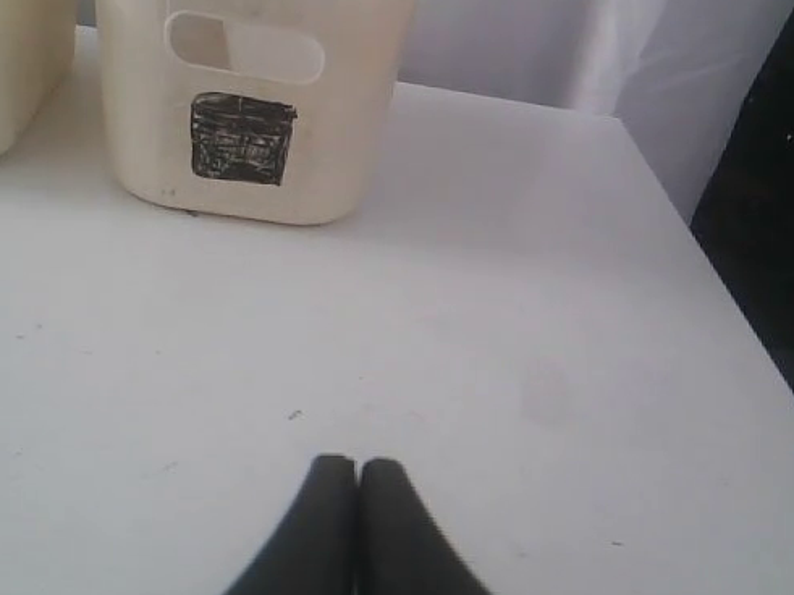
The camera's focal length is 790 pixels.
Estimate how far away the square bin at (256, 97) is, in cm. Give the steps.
Real size ≈ 15.6 cm
Edge pixels: (102, 84), (393, 84)
Size in the image = 393 − 102 = 291 px
Distance = focal length × real size ÷ size in the image = 790 × 15.6 ÷ 291 = 42.4 cm
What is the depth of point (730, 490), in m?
0.384
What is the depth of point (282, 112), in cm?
42.5
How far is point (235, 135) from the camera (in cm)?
43.3
